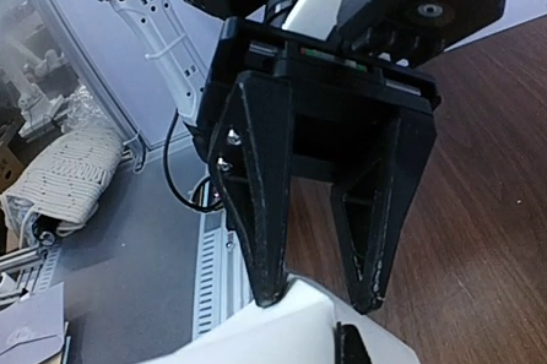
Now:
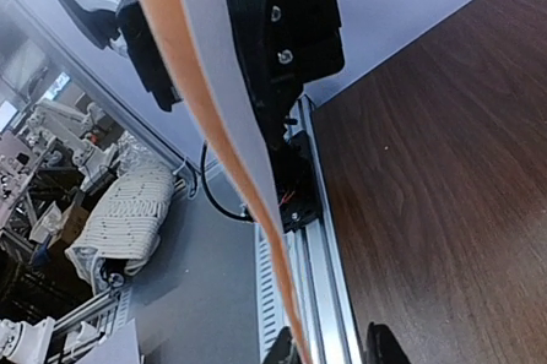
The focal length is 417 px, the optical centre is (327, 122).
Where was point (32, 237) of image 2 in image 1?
out of view
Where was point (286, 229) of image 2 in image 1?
[230, 228]
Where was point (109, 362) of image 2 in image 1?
[30, 321]
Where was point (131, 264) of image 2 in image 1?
[65, 225]
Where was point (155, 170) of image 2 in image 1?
[106, 136]
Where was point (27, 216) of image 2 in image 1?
out of view
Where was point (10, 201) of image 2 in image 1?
out of view
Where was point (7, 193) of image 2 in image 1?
out of view
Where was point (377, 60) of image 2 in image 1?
hidden
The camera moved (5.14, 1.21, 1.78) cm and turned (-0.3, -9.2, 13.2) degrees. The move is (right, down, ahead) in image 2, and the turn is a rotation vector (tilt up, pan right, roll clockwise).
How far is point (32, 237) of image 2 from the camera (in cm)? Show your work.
Same point in image 1: out of view, so can't triangulate
Depth by eye ≈ 264.3 cm
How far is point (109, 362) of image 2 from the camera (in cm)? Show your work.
Same point in image 1: (30, 321)
Lens distortion: too large to triangulate
Depth by eye ≈ 53.7 cm
